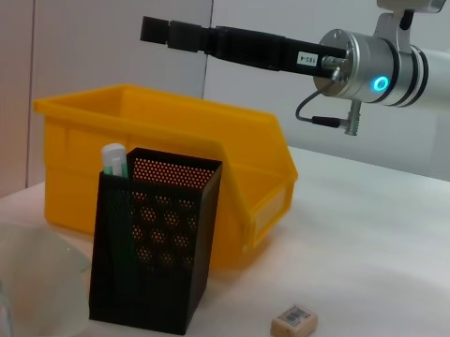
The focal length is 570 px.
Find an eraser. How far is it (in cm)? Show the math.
Location: (292, 321)
Edge pixels: (271, 321), (317, 321)
Apparent size = 317 - 271 = 46 px
True size ≈ 3.6 cm
Depth = focal length * true size / apparent size = 570 * 3.6 / 46 = 44.6 cm
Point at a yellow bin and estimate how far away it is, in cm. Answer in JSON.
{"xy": [178, 138], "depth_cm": 47.3}
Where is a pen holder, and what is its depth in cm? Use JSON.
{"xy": [155, 240], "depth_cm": 39.4}
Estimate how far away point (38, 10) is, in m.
0.59
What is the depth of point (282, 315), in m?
0.43
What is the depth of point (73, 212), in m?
0.53
